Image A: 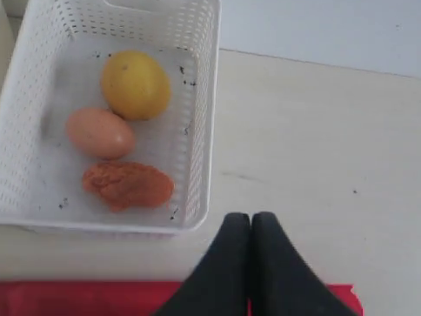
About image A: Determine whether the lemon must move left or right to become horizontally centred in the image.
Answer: Right
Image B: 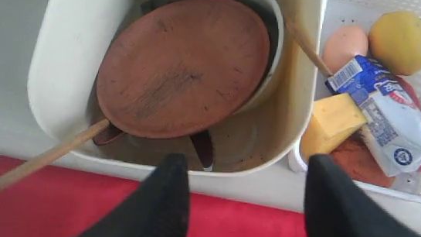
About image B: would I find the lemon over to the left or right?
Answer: Right
